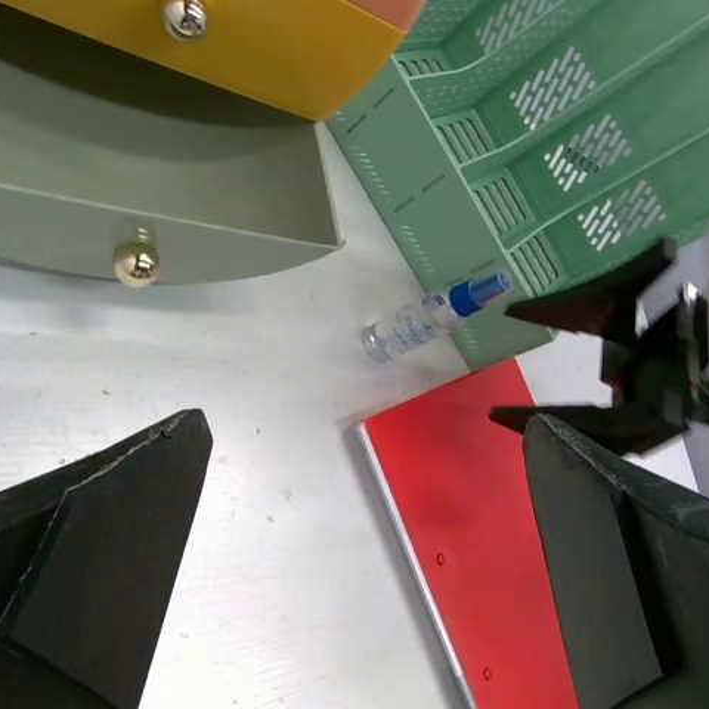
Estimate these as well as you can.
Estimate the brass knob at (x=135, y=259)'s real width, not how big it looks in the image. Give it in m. 0.021 m
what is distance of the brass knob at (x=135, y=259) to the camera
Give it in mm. 285 mm
